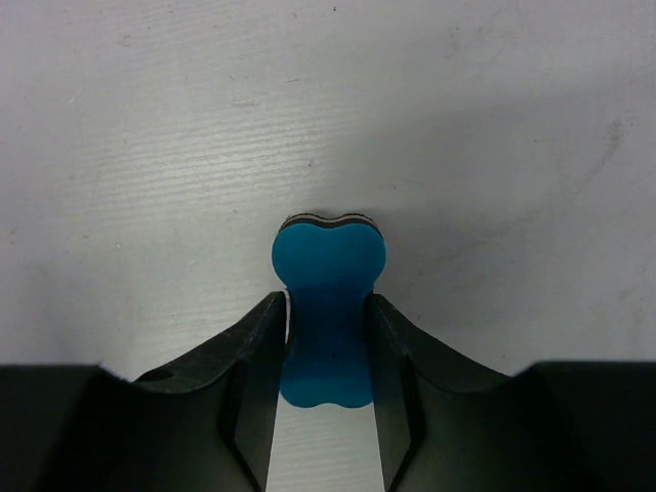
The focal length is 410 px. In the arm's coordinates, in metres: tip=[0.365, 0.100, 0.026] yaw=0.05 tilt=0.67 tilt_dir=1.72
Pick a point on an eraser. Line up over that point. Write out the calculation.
Eraser: at (328, 309)
Spot straight below the gripper: (317, 295)
Gap right in the image ≈ 0.005 m
Gap up in the image ≈ 0.000 m
Image right, in the arm's axes = (cos(yaw), sin(yaw)) = (cos(0.05), sin(0.05)) = (0.999, 0.050)
Image up, in the arm's axes = (-sin(yaw), cos(yaw)) = (-0.050, 0.999)
Move = gap right × image right + gap up × image up = 0.005 × (0.999, 0.050) + 0.000 × (-0.050, 0.999) = (0.005, 0.000) m
Target = tip + move = (0.365, 0.100) + (0.005, 0.000) = (0.370, 0.100) m
Distance to move = √(0.005² + 0.000²) = 0.005 m
Lined up before moving (within 0.02 m)? 0.005 < 0.02, so yes
